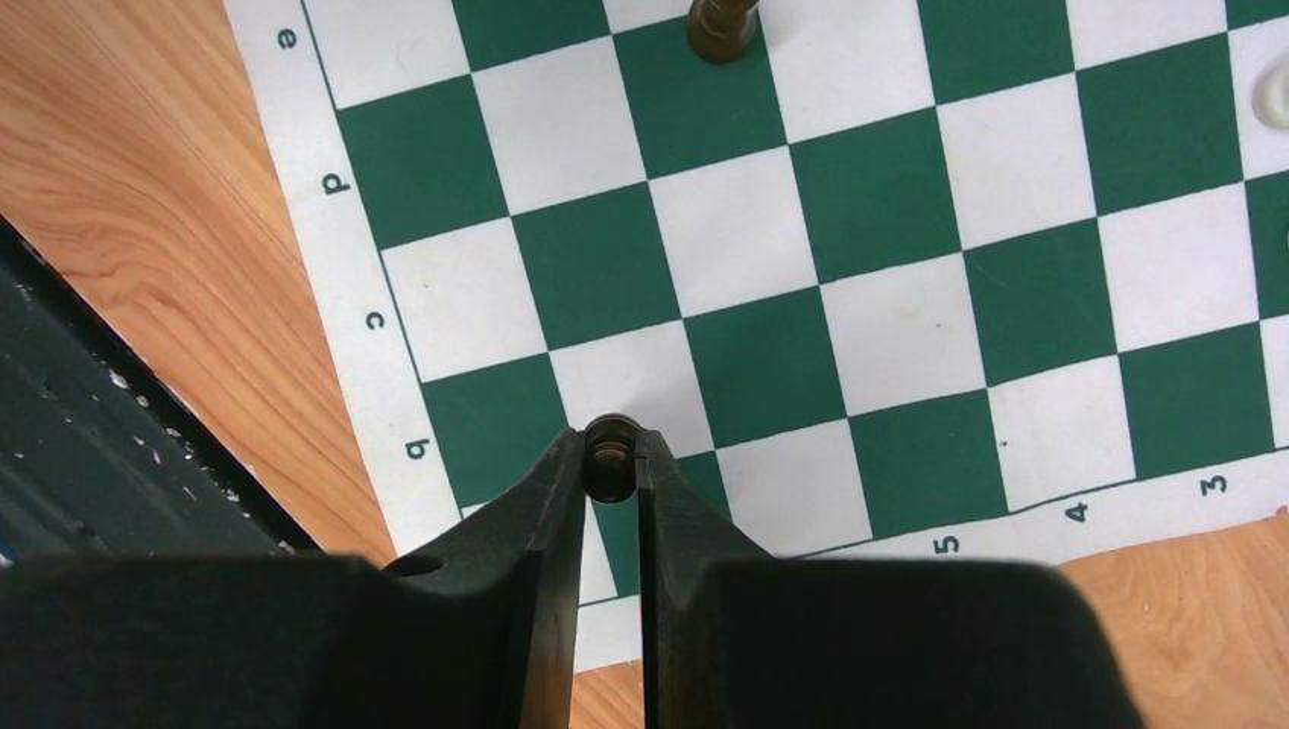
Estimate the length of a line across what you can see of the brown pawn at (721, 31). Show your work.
Physical span ≈ 1.6 cm
Opposite edges: (687, 31), (754, 31)
Span in pixels = 754 − 687 = 67 px
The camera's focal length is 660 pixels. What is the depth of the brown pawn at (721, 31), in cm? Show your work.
Distance = focal length × physical span / span in pixels = 660 × 1.6 / 67 = 15.8 cm
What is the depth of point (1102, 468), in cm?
17.9
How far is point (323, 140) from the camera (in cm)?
17.0
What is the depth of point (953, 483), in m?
0.180
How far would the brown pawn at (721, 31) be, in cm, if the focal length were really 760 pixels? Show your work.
Distance = focal length × physical span / span in pixels = 760 × 1.6 / 67 = 18.1 cm
